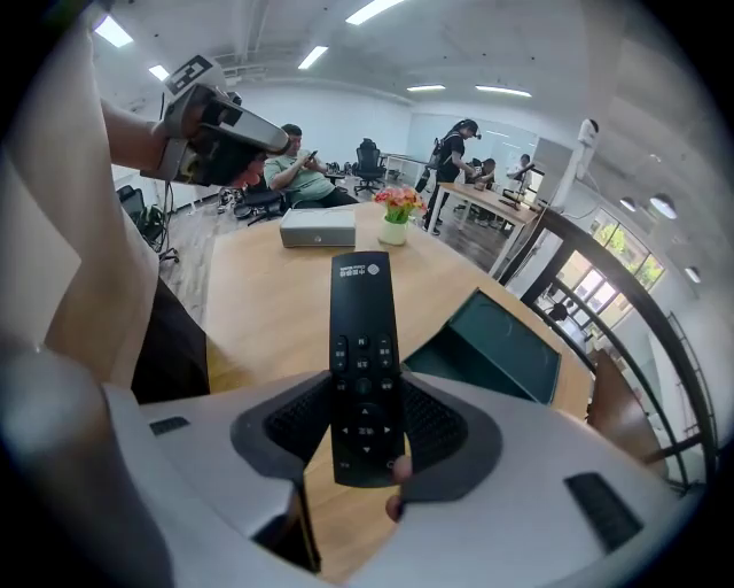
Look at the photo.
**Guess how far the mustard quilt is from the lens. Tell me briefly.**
I don't see any mustard quilt in this image.

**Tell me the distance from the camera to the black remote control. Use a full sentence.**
Along the camera's viewing axis, the black remote control is 0.100 m out.

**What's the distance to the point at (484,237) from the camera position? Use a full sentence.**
In camera coordinates, the point at (484,237) has a depth of 2.515 m.

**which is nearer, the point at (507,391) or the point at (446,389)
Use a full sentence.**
Of the point at (446,389) and the point at (507,391), the one nearer the lens is the point at (446,389).

